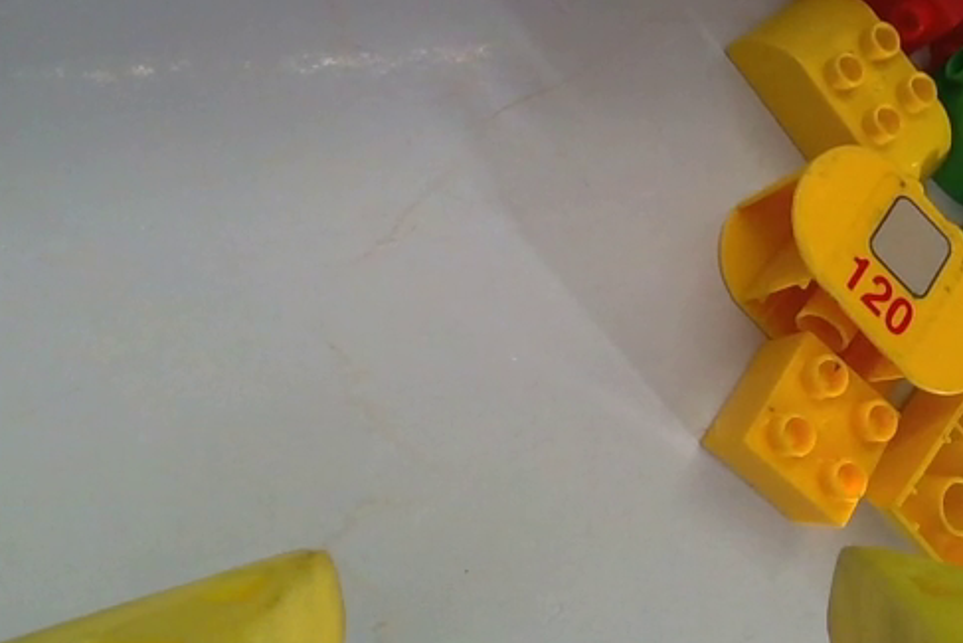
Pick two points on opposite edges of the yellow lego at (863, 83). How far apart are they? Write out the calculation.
Physical span: about 3.5 cm
Edges: (793, 137), (903, 54)
Span in the image = sqrt((903 - 793)^2 + (137 - 54)^2) = 138 px
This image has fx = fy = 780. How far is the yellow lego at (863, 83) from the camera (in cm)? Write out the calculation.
Distance from the camera = focal length * physical span / span in the image = 780 * 3.5 / 138 = 19.8 cm
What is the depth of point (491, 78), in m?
0.181
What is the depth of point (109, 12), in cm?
15.4
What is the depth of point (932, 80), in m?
0.198
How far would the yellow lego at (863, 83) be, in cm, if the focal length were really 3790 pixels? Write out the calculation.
Distance from the camera = focal length * physical span / span in the image = 3790 * 3.5 / 138 = 96.1 cm
